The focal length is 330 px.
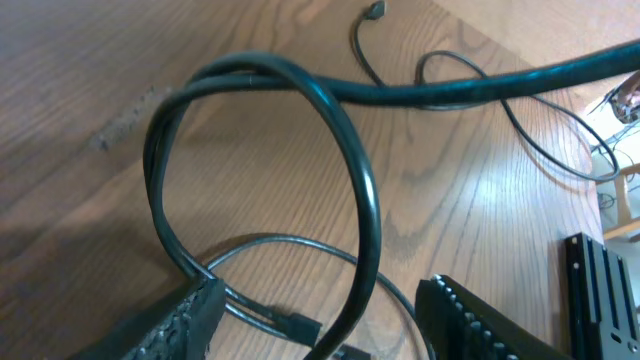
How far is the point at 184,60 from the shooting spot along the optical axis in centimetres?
31.2

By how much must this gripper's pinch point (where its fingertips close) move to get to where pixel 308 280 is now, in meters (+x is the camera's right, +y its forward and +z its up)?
(-0.009, 0.149, -0.042)

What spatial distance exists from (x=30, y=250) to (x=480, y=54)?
0.618 metres

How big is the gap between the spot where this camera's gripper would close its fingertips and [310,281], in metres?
0.155

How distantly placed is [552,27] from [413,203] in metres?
0.475

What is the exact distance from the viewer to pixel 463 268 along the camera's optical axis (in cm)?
30.1

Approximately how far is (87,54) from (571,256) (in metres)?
0.518

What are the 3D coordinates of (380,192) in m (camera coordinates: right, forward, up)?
(0.056, 0.313, -0.012)

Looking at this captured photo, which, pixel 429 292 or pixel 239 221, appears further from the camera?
pixel 239 221

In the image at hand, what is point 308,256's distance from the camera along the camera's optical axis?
254 millimetres

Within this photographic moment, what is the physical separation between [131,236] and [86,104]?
0.119m

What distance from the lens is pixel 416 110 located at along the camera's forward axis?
399 millimetres

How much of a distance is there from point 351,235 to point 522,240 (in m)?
0.204

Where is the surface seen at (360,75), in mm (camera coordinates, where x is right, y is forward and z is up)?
(47, 396, 128)

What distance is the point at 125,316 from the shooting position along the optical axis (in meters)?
0.194

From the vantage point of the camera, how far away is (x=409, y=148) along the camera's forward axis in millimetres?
359

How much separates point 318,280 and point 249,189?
0.299ft

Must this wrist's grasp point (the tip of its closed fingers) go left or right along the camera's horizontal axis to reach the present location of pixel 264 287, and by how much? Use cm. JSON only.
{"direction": "left", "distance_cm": 4.0}

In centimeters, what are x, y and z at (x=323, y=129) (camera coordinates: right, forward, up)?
(0.1, 32.8, 5.1)

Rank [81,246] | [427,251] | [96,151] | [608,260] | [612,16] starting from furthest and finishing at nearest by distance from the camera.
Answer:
1. [612,16]
2. [608,260]
3. [427,251]
4. [96,151]
5. [81,246]

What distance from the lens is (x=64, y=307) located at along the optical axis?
18.6 cm

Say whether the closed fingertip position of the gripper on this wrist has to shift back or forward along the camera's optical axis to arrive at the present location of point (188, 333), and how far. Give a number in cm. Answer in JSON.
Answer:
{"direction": "back", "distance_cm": 2.9}

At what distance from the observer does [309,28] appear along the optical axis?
0.409 meters

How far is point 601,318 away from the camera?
295 mm

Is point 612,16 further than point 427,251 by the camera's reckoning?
Yes

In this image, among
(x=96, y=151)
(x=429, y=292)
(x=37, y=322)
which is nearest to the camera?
(x=429, y=292)

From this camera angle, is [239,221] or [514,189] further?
[514,189]
